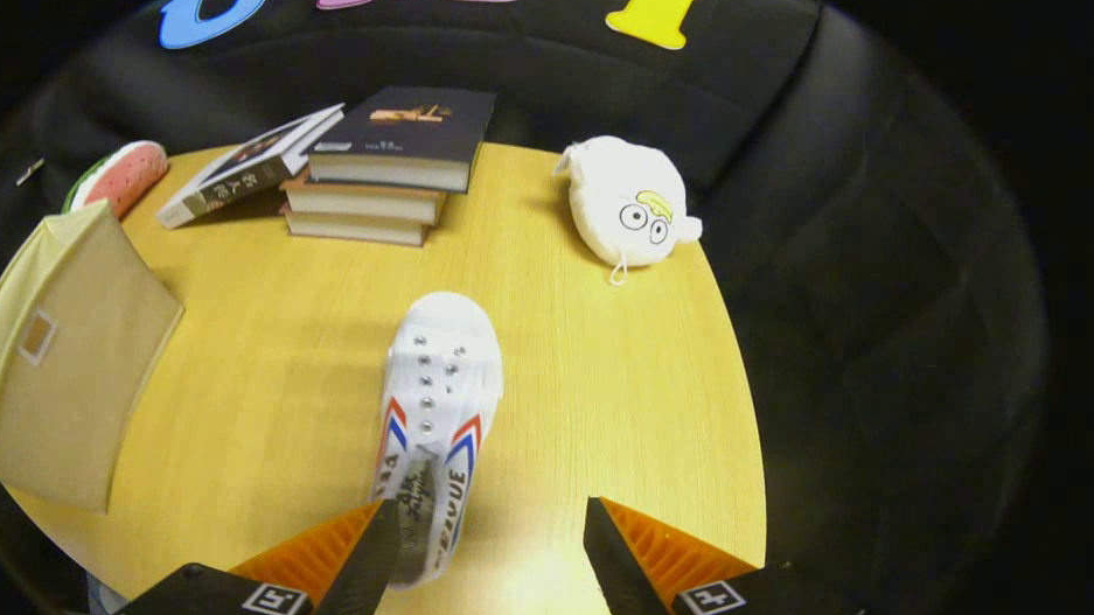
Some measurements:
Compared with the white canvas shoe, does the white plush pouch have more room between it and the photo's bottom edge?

yes

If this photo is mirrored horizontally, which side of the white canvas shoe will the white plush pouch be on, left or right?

left

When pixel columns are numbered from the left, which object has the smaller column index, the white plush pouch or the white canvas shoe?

the white canvas shoe

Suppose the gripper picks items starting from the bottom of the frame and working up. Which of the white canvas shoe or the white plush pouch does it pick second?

the white plush pouch

